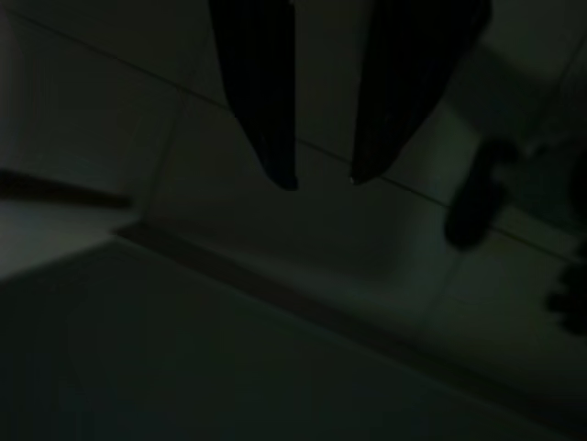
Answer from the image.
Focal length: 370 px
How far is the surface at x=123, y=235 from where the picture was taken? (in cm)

about 66.7 centimetres

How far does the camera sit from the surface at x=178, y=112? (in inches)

about 27.6 inches

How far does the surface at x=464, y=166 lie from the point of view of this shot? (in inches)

about 25.4 inches

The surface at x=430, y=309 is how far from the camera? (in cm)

about 70.5 centimetres

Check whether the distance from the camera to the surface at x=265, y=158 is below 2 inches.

no

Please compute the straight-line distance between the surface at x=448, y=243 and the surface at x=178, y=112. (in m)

about 0.571 metres

